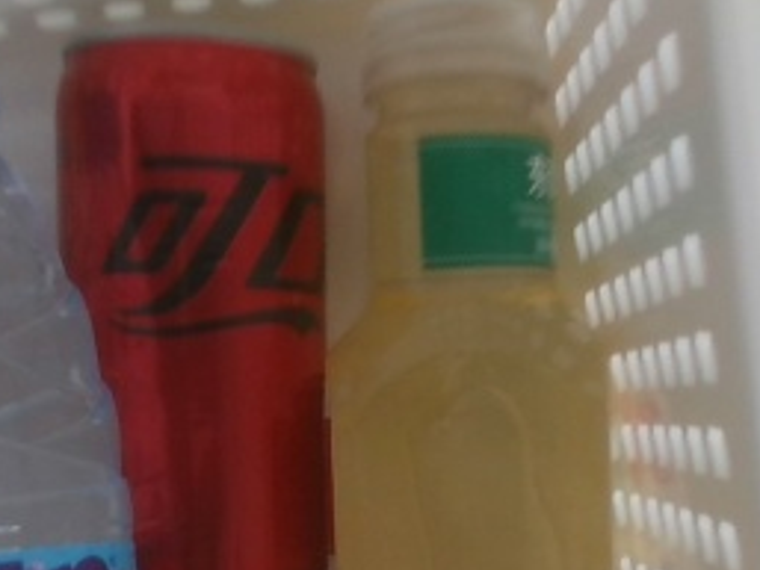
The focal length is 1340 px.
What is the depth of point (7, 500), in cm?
23.0
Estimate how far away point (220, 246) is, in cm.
26.1
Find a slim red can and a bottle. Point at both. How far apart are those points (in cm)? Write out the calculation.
Slim red can: pixel (190, 140), depth ~ 26.4 cm
Bottle: pixel (465, 376), depth ~ 25.8 cm
Offset across the image ~ 7.1 cm
Depth offset = 26.4 - 25.8 = 0.6 cm
Distance = sqrt(offset across the image**2 + depth offset**2) = sqrt(7.1**2 + 0.6**2) = 7.1 cm
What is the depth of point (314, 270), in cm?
27.4
